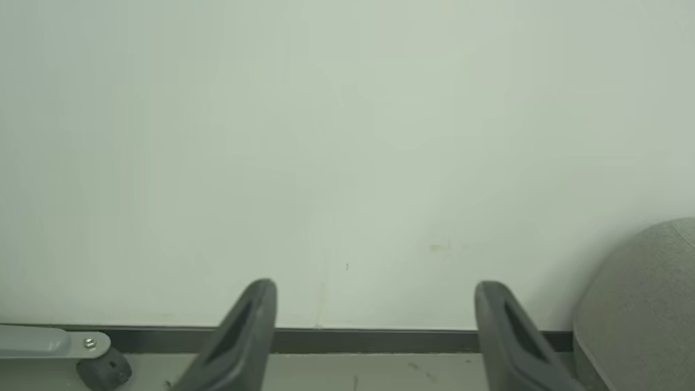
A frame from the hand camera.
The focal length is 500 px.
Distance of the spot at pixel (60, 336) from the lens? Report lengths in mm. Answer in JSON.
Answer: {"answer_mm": 619}
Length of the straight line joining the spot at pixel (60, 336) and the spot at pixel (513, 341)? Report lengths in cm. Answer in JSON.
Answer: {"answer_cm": 67.6}
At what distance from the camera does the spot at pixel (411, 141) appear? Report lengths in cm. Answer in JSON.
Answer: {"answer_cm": 60.6}
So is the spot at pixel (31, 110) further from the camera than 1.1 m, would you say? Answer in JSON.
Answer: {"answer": false}
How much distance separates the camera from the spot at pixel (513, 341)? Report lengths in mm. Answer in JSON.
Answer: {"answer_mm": 92}
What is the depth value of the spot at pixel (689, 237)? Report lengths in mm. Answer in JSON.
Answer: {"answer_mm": 604}
